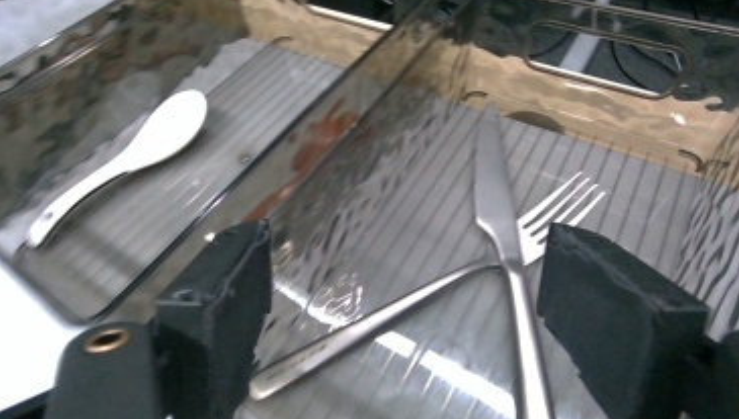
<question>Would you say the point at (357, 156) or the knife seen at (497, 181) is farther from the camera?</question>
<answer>the knife seen at (497, 181)</answer>
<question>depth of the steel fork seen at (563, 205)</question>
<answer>24.8 cm</answer>
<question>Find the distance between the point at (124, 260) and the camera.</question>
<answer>24.8 cm</answer>
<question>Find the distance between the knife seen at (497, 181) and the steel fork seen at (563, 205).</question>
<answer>3.9 cm</answer>
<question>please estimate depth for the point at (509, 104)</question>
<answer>29.7 cm</answer>
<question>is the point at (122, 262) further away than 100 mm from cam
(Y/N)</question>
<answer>Y</answer>
